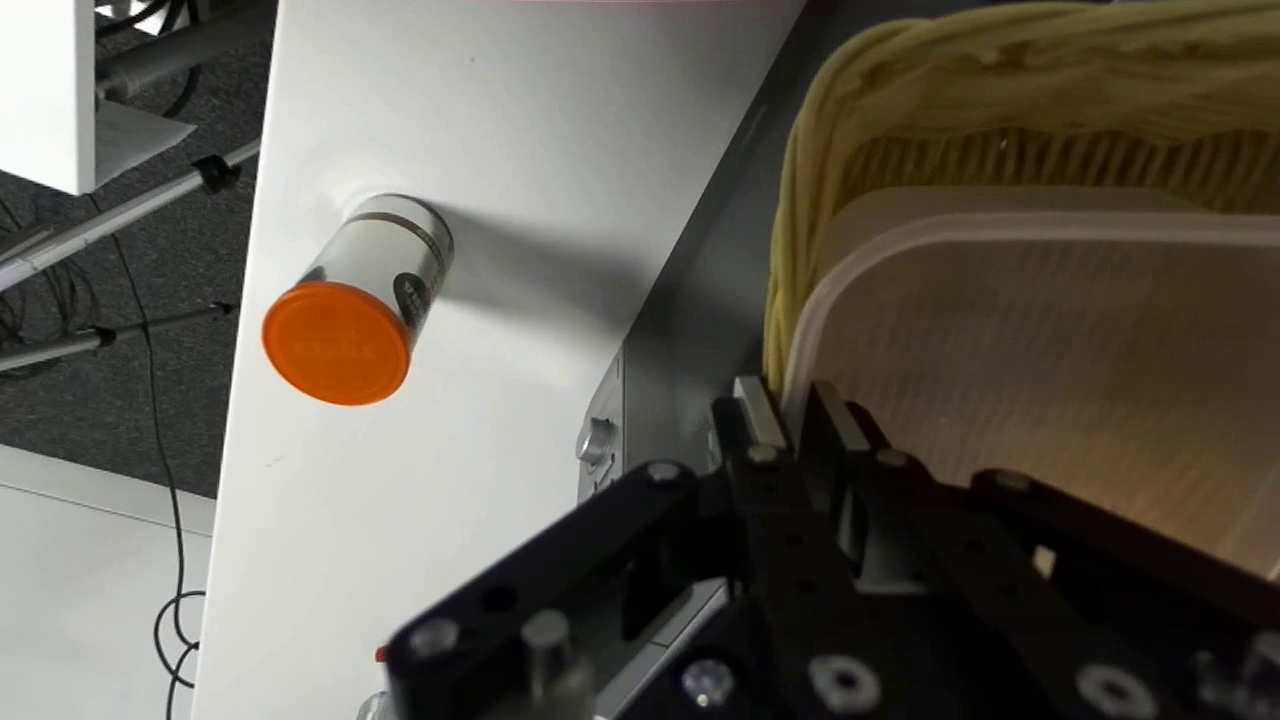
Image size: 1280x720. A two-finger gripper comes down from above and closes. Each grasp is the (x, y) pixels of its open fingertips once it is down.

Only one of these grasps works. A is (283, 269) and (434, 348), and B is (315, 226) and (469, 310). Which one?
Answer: A

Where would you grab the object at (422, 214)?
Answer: [[279, 277], [425, 360]]

